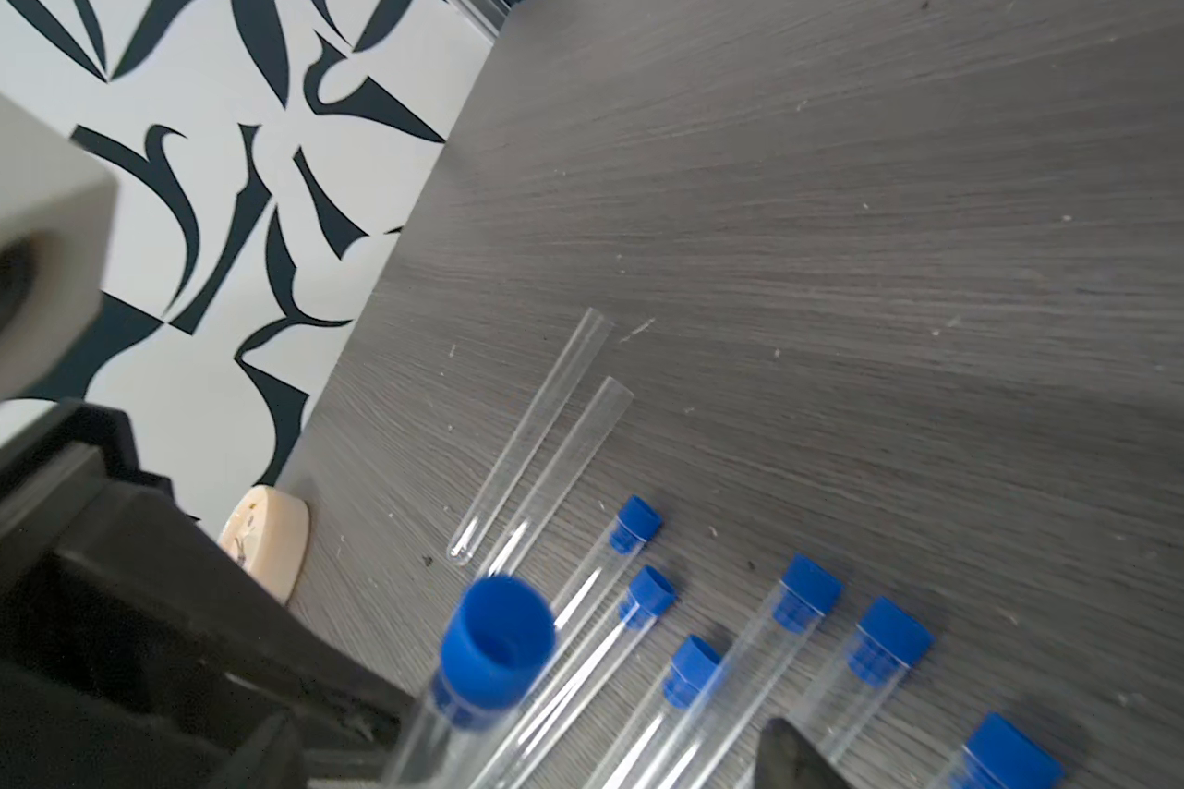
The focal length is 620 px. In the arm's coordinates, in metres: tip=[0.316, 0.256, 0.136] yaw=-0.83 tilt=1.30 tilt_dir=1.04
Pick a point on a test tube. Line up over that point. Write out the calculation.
Test tube: at (586, 341)
Where the gripper would land: (550, 744)
Gap right in the image ≈ -0.093 m, ignoring height (the point only appears right of the landing spot because of the viewpoint)
Gap up in the image ≈ 0.226 m
Image right, in the arm's axes = (cos(yaw), sin(yaw)) = (cos(-0.83), sin(-0.83)) = (0.675, -0.738)
Image up, in the arm's axes = (-sin(yaw), cos(yaw)) = (0.738, 0.675)
Move = gap right * image right + gap up * image up = -0.093 * (0.675, -0.738) + 0.226 * (0.738, 0.675) = (0.104, 0.221) m
New position = tip + move = (0.316, 0.256) + (0.104, 0.221) = (0.420, 0.477) m
Distance to move = sqrt(0.104^2 + 0.221^2) = 0.244 m
Lined up before the move (within 0.02 m)? 0.244 >= 0.02, so no
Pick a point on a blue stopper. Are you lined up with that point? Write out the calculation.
Blue stopper: at (814, 587)
Where the gripper would land: (550, 744)
Gap right in the image ≈ -0.002 m
Gap up in the image ≈ 0.060 m
Image right, in the arm's axes = (cos(yaw), sin(yaw)) = (cos(-0.83), sin(-0.83)) = (0.675, -0.738)
Image up, in the arm's axes = (-sin(yaw), cos(yaw)) = (0.738, 0.675)
Move = gap right * image right + gap up * image up = -0.002 * (0.675, -0.738) + 0.060 * (0.738, 0.675) = (0.043, 0.042) m
New position = tip + move = (0.316, 0.256) + (0.043, 0.042) = (0.359, 0.298) m
Distance to move = sqrt(0.043^2 + 0.042^2) = 0.060 m
Lined up (within 0.02 m)? 0.060 >= 0.02, so no
